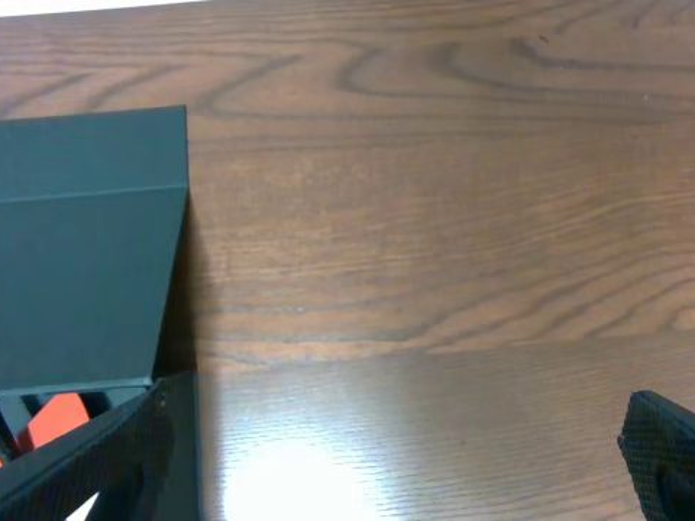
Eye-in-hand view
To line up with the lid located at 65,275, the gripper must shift left.
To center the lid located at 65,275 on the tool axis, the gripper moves 27.2 centimetres left and 10.1 centimetres down.
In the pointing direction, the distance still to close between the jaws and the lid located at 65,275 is 26.9 centimetres.
